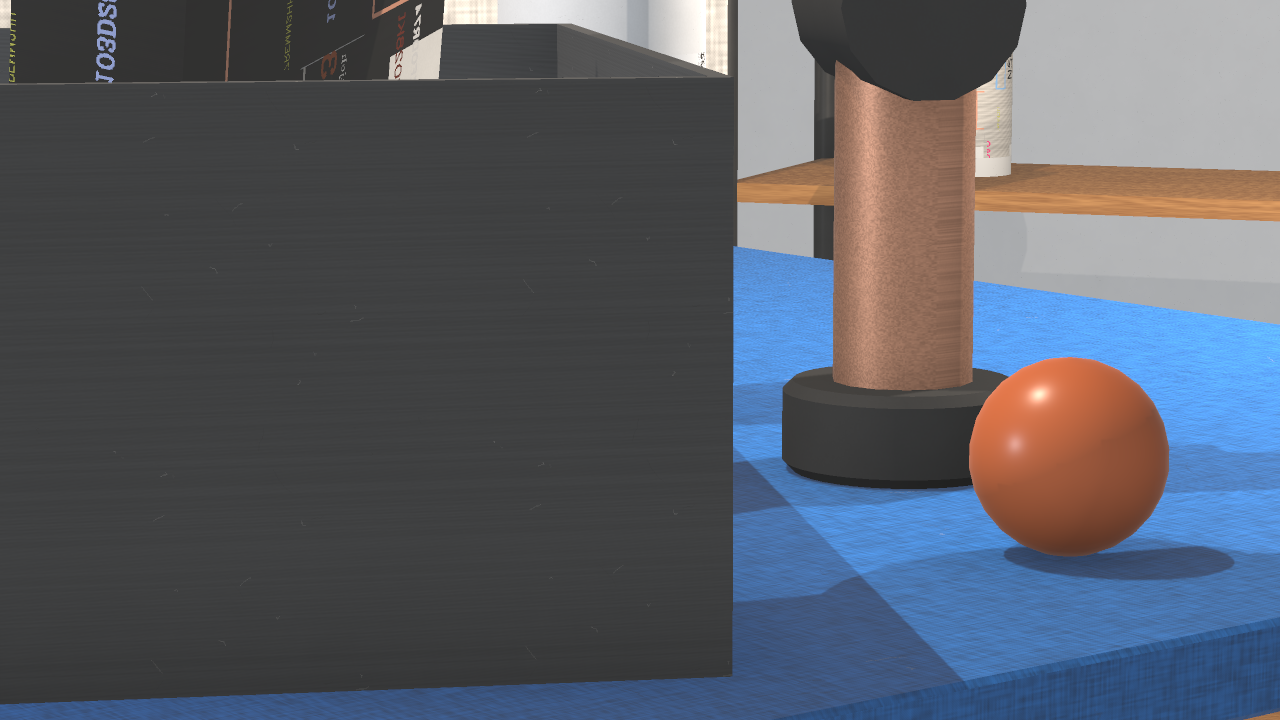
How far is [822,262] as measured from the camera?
187.3 centimetres

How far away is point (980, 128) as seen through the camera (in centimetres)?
243.6

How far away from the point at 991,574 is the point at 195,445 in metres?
0.291

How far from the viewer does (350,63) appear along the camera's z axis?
1.057 metres

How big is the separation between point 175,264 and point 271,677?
11.8 cm

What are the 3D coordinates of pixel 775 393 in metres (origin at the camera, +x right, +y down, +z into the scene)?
(0.061, 0.015, 1.377)

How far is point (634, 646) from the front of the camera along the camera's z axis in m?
0.871

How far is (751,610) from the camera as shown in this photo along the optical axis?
95.7 cm

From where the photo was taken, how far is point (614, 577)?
867 millimetres

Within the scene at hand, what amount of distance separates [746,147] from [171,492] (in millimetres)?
3733

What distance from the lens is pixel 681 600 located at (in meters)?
0.871

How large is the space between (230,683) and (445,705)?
6.1 cm

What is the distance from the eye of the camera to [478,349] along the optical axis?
0.852 metres

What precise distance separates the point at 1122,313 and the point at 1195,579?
0.652 meters

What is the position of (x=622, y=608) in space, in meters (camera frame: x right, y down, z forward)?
(-0.005, 0.070, 0.869)

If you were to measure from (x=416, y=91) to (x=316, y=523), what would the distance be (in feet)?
0.402

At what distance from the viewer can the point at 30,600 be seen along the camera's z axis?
33.26 inches

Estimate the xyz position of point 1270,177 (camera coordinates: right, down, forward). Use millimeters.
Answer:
(498, -144, 2432)
